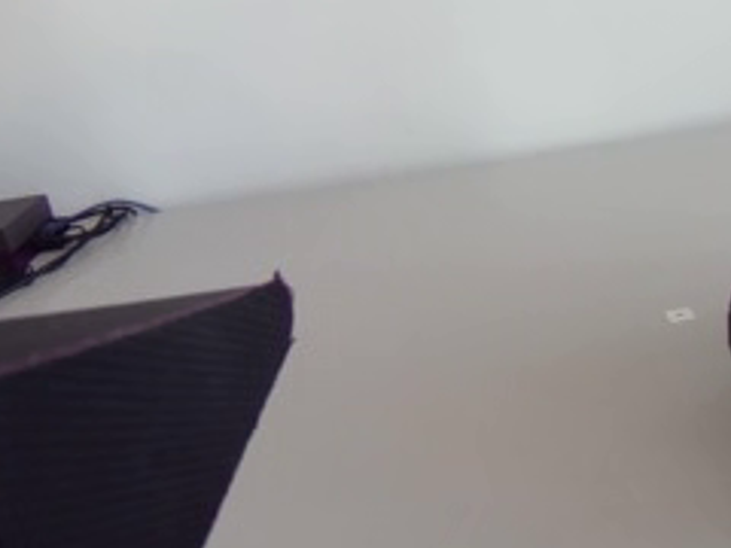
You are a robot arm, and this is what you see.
Which is nearest the camera out of the spot at (528, 494) and the spot at (269, 251)?
Answer: the spot at (528, 494)
I want to know how far the spot at (434, 25) is from the camera.
Answer: 73.1 cm
What is the depth value of the spot at (71, 238)?
Answer: 79.9 cm
How far off is the spot at (522, 369) from whoever took this picture?
Answer: 43.7 cm
What distance is the spot at (571, 16) from the camera at?
Answer: 71.0 cm
From where this photo was taken, how far away is the spot at (546, 309)?
Answer: 49.0 cm
